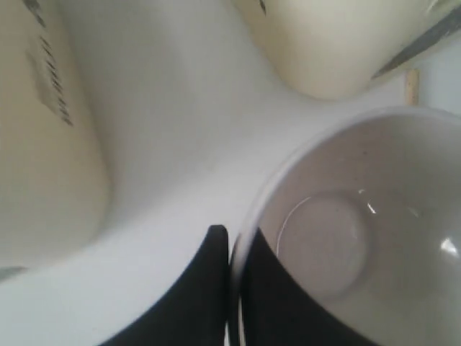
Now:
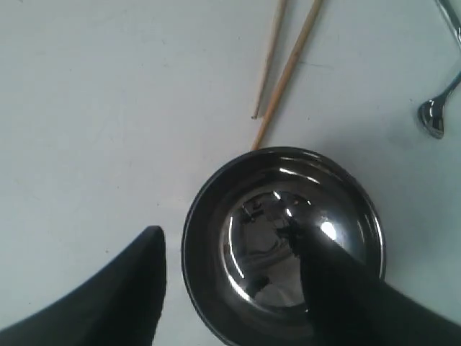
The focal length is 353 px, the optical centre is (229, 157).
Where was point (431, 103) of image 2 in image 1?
out of view
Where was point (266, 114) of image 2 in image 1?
out of view
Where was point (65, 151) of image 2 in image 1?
out of view
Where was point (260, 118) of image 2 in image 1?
out of view
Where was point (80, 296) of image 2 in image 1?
on the gripper
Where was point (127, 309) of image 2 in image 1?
on the gripper
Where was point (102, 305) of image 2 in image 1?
on the gripper
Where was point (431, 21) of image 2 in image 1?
out of view
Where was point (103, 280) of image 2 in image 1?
on the gripper
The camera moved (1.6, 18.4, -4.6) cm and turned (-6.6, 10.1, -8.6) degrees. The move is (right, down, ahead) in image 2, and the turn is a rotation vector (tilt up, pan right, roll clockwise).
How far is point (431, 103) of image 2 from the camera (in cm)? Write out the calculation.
Same point in image 1: out of view, so can't triangulate
Depth by eye: about 29.8 cm
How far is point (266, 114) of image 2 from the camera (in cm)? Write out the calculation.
Same point in image 1: out of view, so can't triangulate
Depth by eye: about 27.6 cm
